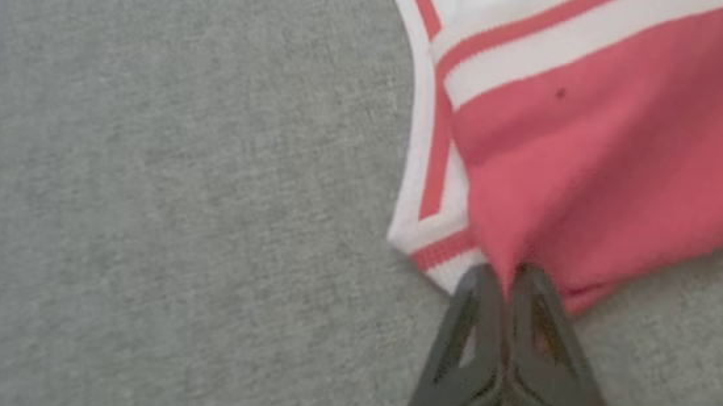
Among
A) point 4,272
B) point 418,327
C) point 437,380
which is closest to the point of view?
point 437,380

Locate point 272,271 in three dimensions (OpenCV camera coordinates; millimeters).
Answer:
(-15, 12, 115)

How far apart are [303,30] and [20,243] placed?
2.78 inches

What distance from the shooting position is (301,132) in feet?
0.437

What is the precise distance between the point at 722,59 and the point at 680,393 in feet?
0.210

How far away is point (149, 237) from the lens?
0.412ft

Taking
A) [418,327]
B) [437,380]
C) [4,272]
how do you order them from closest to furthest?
[437,380], [418,327], [4,272]

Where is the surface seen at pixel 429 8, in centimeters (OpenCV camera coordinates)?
(1.5, -4.4, 14.5)

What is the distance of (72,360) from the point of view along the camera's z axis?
11.4 centimetres

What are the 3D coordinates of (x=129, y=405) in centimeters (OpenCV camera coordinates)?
(-3.5, 3.1, 10.7)

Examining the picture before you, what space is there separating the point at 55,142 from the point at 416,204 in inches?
3.12

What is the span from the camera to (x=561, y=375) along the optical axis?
0.250 feet

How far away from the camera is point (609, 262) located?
9.9 centimetres

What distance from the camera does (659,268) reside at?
9.9 centimetres

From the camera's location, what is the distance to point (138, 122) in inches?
5.71

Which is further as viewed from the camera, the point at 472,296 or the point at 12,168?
the point at 12,168

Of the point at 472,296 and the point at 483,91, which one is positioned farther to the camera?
the point at 483,91

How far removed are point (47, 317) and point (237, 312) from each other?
3.3 centimetres

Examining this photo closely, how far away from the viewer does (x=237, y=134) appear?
0.136 meters

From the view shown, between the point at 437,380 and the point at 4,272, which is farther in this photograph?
the point at 4,272

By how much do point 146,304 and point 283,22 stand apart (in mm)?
72

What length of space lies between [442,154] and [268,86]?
4.5cm

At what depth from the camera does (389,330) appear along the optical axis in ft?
0.339
